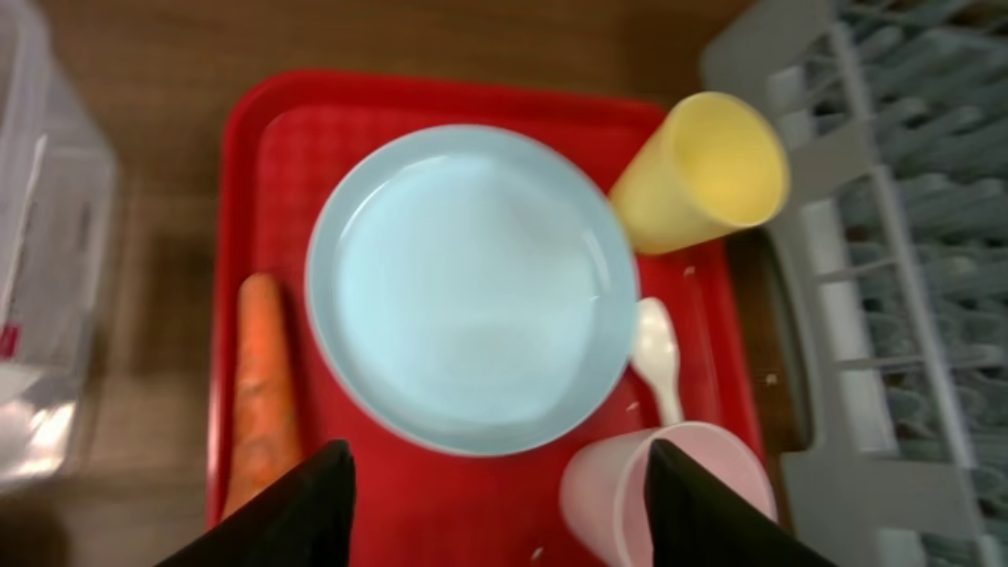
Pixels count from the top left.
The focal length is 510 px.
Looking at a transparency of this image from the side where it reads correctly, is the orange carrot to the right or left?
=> left
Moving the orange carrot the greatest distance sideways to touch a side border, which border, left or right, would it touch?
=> right
